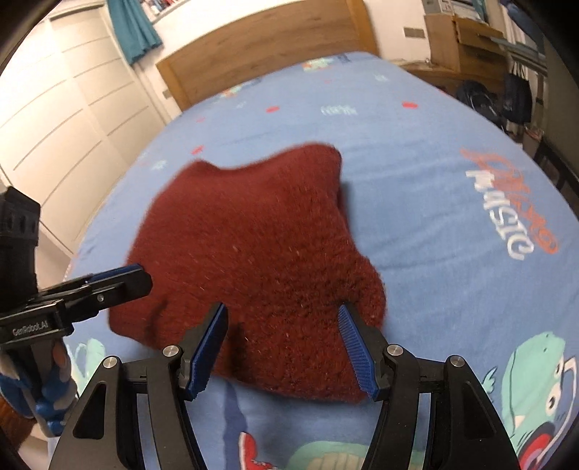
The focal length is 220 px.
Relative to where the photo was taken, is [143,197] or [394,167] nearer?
[394,167]

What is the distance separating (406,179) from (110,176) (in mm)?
1538

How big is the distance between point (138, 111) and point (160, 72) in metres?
0.353

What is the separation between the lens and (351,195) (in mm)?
251

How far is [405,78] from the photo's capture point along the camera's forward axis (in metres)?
0.539

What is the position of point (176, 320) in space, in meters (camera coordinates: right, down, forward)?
(-0.086, 0.059, 0.157)

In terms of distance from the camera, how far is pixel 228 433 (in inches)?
5.25

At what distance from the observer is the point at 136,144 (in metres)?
1.266

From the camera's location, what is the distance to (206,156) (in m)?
0.482

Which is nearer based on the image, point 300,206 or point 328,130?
point 300,206

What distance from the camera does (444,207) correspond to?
198 millimetres

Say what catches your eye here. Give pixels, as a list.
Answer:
- wooden headboard (261,47)

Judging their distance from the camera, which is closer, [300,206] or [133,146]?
[300,206]

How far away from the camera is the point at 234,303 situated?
14.9 centimetres

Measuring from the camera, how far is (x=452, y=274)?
0.508 ft

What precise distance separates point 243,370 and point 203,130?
2.527 feet

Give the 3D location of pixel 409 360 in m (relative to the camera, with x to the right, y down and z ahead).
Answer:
(0.046, 0.043, 0.067)

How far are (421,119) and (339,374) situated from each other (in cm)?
45.1
